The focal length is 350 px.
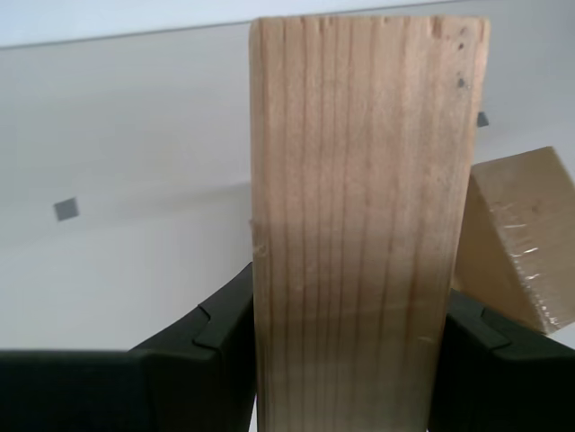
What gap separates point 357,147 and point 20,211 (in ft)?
1.582

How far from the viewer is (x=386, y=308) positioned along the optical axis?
65 mm

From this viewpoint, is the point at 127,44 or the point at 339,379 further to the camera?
the point at 127,44

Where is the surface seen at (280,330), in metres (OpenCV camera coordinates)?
(-0.003, 0.021, 0.067)

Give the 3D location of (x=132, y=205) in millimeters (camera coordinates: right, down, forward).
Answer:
(-200, -17, 431)

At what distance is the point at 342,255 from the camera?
6.1 centimetres

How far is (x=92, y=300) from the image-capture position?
39.1cm

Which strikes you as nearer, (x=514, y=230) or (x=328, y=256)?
(x=328, y=256)

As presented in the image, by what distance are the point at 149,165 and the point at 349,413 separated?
1.442ft

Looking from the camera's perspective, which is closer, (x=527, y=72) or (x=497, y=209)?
(x=497, y=209)

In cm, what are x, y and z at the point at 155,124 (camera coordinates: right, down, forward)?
(-18.6, -12.7, 46.8)

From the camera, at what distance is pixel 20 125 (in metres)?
0.437

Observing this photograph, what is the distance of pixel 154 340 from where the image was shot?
0.200 feet

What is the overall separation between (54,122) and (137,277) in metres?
0.231

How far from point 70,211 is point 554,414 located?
1.571 ft

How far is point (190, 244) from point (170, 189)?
7.6 cm

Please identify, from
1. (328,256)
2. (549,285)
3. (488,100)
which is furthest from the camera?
(488,100)

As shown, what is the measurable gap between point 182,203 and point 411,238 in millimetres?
415

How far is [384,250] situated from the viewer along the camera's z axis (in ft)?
0.200

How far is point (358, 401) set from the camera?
0.072 metres

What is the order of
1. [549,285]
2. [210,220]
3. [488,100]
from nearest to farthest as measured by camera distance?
[549,285] → [210,220] → [488,100]

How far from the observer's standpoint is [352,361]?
0.069 m

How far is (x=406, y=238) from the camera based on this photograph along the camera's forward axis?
6.0 cm
